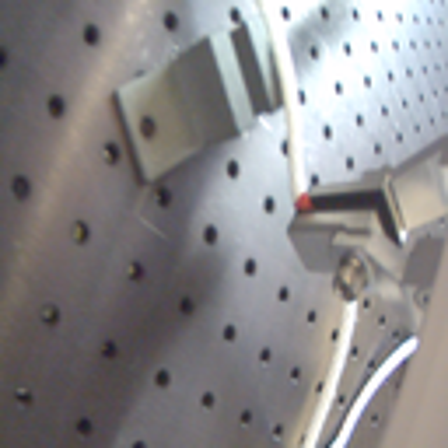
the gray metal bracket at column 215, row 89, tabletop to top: 2.8 cm
